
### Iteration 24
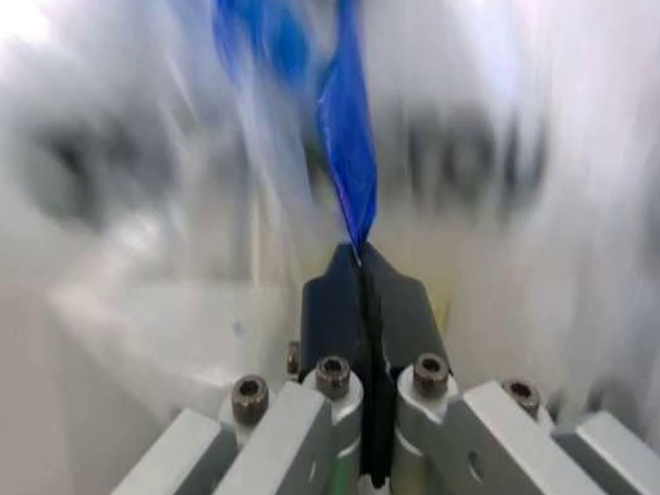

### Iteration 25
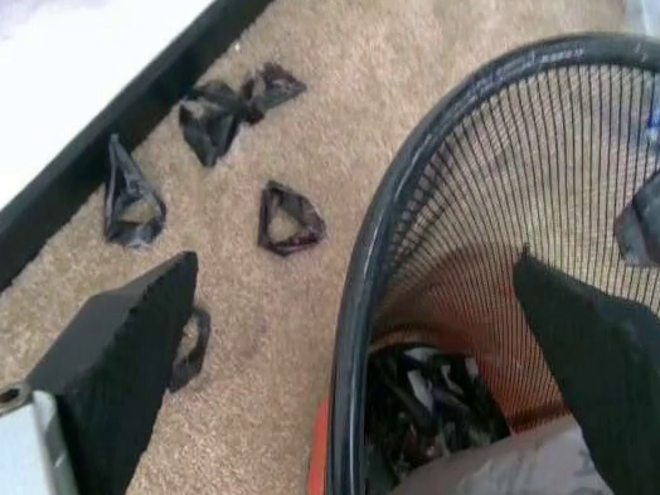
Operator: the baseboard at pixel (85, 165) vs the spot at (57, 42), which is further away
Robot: The baseboard at pixel (85, 165)
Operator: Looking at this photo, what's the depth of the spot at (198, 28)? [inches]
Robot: 14.9 inches
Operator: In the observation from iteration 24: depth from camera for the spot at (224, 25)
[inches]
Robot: 6.4 inches
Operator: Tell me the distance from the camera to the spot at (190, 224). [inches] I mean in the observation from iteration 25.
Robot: 14.7 inches
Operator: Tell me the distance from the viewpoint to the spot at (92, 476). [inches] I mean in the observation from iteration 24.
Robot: 8.0 inches
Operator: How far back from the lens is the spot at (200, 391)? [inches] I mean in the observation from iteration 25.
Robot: 13.1 inches
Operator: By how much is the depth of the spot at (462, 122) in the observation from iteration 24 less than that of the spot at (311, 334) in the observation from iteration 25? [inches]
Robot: 6.4 inches
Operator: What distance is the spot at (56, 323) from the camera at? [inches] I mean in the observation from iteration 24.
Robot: 6.5 inches
